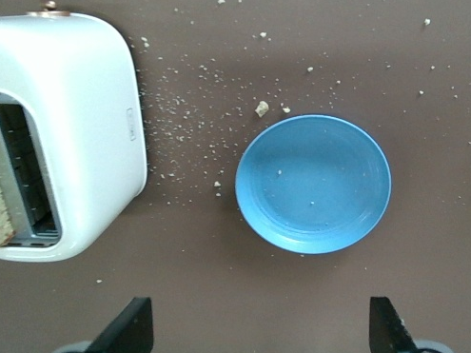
> How far are the tips of the gripper jaws from the blue plate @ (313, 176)? Answer in a sentence.
It's 0.324 m.
> Sideways and up-down adjustment to point the claw at the toaster? Answer in a sentence.
You'd go 0.176 m left and 0.096 m up.
> Depth to the toaster, please. Tell me briefly.
0.300 m or so.
